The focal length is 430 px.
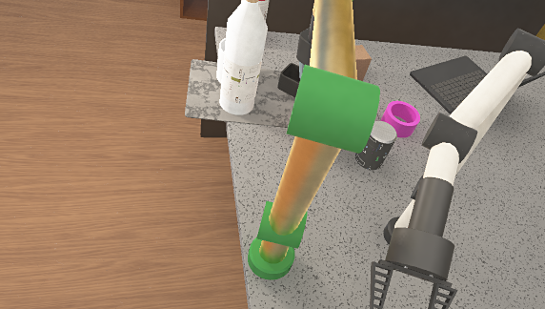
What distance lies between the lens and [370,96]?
1.290 ft

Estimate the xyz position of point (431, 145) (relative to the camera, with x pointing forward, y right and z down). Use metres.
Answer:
(0.583, 0.221, -0.013)

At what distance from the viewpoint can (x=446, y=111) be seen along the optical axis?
1.292 m

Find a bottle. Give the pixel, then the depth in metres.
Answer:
[243, 55], 0.982 metres

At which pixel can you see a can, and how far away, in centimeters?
(377,146), 100.5 centimeters

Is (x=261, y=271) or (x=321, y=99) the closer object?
(x=321, y=99)

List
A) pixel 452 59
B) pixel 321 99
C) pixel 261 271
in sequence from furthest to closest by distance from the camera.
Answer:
pixel 452 59 → pixel 261 271 → pixel 321 99

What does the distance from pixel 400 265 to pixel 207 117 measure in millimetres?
689

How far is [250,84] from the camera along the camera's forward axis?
105.1cm

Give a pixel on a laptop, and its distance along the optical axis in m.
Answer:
[455, 80], 1.387 m

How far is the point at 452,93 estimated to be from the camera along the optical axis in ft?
4.382

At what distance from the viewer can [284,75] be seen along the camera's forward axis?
117.7cm

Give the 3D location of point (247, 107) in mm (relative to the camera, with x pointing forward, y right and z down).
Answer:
(1108, -62, -119)

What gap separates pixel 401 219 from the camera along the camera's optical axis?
89.4 cm

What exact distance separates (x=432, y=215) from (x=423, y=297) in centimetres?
41.0

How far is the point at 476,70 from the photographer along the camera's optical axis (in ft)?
4.778

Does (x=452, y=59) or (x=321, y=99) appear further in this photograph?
(x=452, y=59)

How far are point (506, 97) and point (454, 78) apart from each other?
0.781 metres

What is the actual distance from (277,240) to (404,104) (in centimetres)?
65.2

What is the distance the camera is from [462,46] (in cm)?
174.2
